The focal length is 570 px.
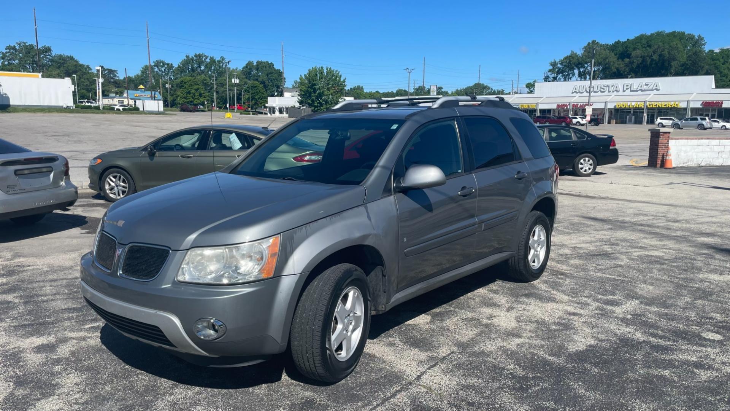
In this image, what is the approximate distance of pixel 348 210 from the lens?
3.74 metres

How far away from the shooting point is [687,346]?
4391 mm

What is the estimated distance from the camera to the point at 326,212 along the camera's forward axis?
3590mm

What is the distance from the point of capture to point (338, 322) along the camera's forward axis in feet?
12.0

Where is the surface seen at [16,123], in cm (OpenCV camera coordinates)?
(-2356, -551, 3856)

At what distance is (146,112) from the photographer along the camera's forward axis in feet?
254

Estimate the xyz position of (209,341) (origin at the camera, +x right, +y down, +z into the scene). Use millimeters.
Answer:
(-868, 758, 3184)

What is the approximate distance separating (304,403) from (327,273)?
79 centimetres

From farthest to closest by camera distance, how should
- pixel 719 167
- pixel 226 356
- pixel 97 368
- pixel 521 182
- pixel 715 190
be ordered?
pixel 719 167
pixel 715 190
pixel 521 182
pixel 97 368
pixel 226 356

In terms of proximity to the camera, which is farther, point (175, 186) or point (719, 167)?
point (719, 167)

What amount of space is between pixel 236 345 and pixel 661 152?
67.5 ft

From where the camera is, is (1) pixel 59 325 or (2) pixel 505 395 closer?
(2) pixel 505 395

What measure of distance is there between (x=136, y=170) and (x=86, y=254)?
6.84 m

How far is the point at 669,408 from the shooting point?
3.48m

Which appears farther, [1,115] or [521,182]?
[1,115]

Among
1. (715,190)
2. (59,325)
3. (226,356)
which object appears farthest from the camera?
(715,190)

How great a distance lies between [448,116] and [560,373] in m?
2.25

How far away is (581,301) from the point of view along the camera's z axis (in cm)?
545

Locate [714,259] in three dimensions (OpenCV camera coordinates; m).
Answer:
(4.34, 0.67, 7.09)

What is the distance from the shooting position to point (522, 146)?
5.82m

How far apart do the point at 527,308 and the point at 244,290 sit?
3.01m

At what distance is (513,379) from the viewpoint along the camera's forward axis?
3.80 metres

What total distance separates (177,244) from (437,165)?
2.24m
